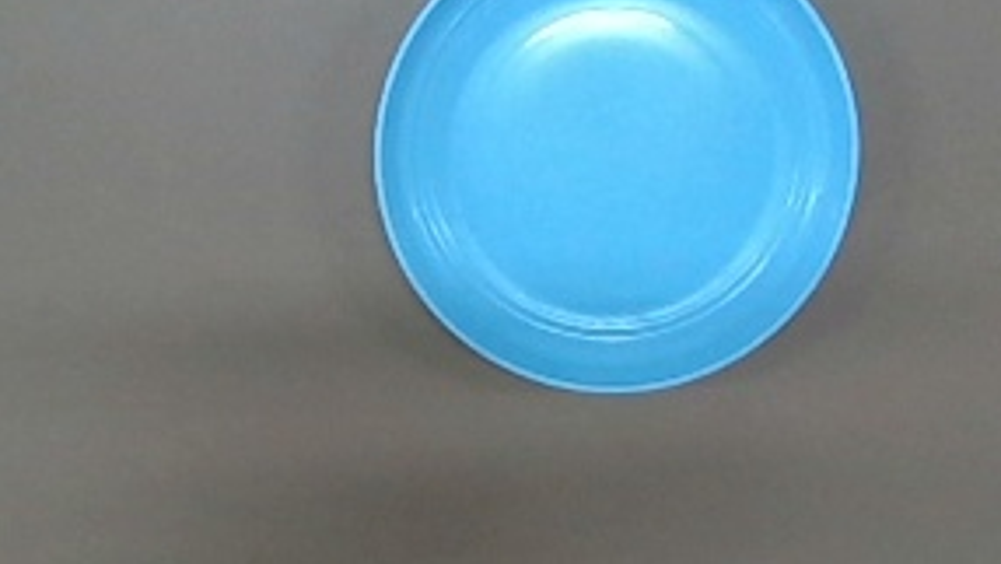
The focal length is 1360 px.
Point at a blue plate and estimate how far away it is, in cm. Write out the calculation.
Position in the image: (617, 145)
Edges: (376, 152), (855, 152)
Apparent size = 855 - 376 = 479 px
True size: about 19.6 cm
Depth = focal length * true size / apparent size = 1360 * 19.6 / 479 = 55.6 cm
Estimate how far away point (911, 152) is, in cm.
58.0
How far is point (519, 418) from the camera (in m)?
0.60
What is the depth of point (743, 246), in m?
0.58
